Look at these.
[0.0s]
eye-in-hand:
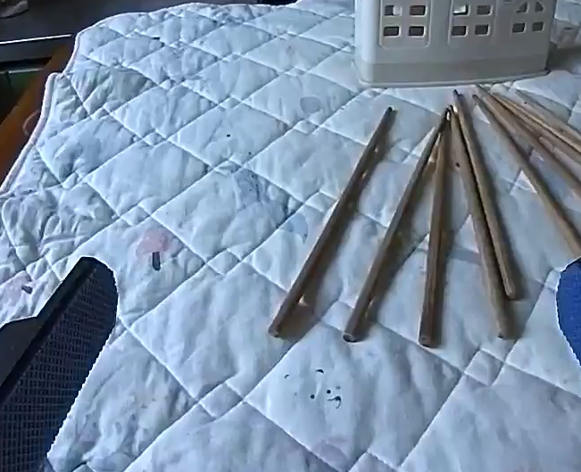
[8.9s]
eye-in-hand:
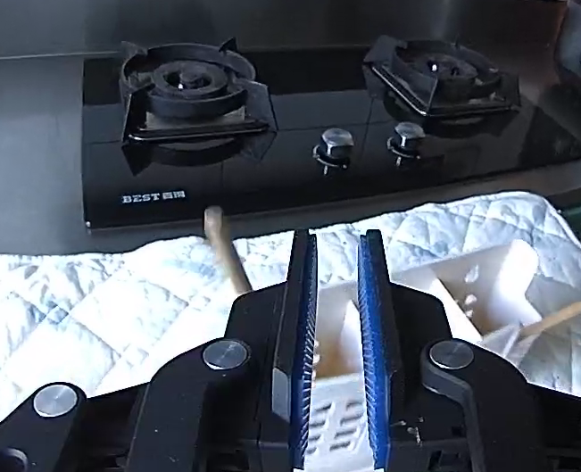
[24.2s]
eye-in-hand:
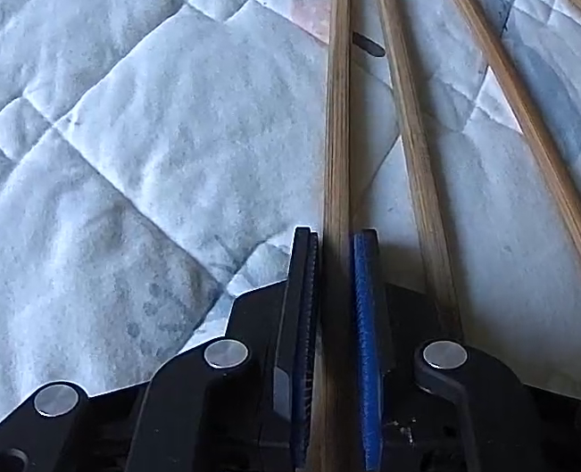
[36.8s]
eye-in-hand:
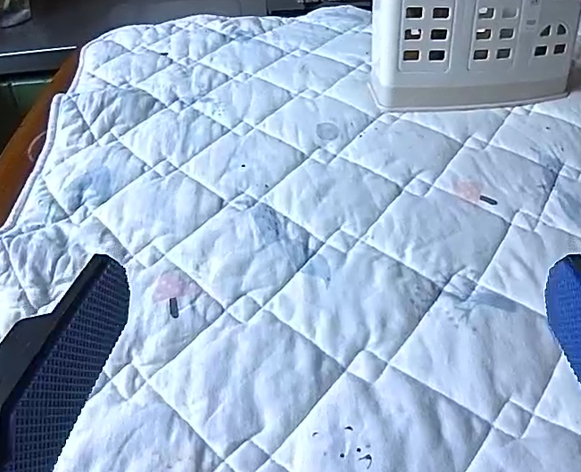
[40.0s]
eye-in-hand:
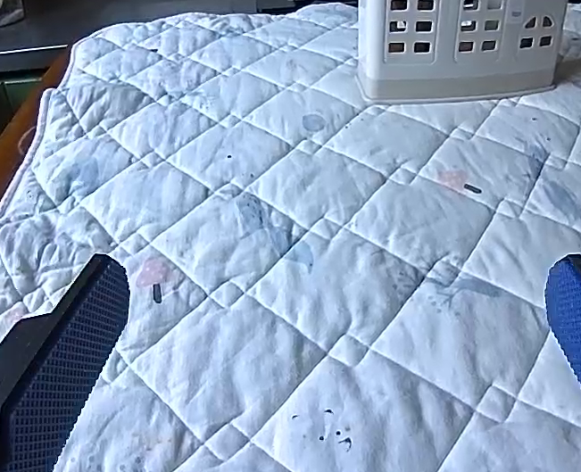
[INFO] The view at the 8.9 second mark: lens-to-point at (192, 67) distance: 75.6 centimetres
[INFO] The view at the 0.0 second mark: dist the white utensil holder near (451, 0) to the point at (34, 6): 70.6 centimetres
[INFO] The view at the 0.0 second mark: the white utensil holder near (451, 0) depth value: 42.1 centimetres
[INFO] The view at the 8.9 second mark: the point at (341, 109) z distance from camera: 80.9 centimetres
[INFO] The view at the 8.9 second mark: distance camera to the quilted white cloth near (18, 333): 41.4 centimetres
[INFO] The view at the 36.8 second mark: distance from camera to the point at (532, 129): 43.0 centimetres
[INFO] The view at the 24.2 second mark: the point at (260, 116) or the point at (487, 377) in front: the point at (487, 377)
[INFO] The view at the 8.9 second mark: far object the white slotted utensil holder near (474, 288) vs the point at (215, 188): the point at (215, 188)
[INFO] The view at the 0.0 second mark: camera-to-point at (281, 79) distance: 49.5 centimetres
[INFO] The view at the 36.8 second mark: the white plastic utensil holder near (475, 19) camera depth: 40.7 centimetres
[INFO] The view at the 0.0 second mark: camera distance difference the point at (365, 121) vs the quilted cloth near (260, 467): 20.6 centimetres
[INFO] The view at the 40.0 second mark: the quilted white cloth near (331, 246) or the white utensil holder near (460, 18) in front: the quilted white cloth
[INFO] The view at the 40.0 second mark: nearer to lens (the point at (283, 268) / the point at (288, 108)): the point at (283, 268)
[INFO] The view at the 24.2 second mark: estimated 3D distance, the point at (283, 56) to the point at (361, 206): 5.4 centimetres
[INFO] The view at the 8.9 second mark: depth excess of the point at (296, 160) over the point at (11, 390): 32.0 centimetres
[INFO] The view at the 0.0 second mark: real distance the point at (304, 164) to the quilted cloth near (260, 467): 22.6 centimetres
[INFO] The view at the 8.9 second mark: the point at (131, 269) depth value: 49.4 centimetres
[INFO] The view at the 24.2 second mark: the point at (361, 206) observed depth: 13.8 centimetres
